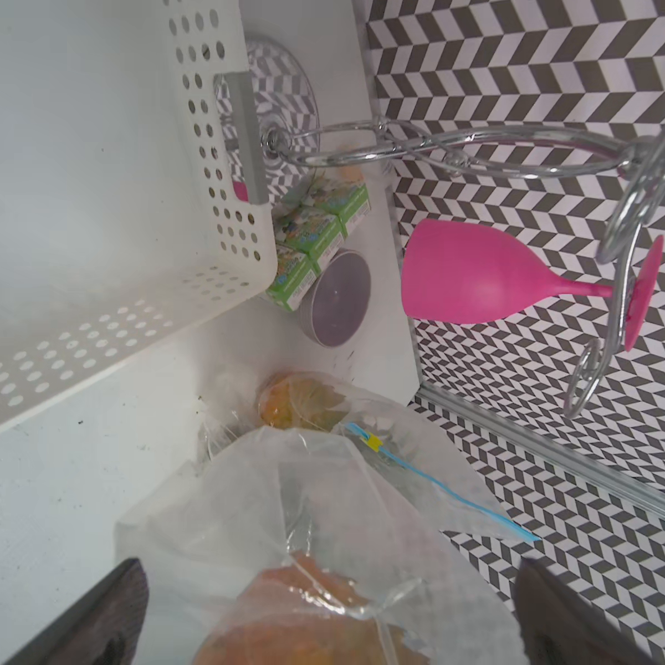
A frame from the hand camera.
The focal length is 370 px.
(1) From the camera, how far is the white perforated basket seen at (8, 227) in cm? Roughly is fine.
Solution: 26 centimetres.
(2) What's the left-right separation from the fingertips to the white perforated basket in cm? Roughly is fine.
Solution: 21 centimetres to the left.
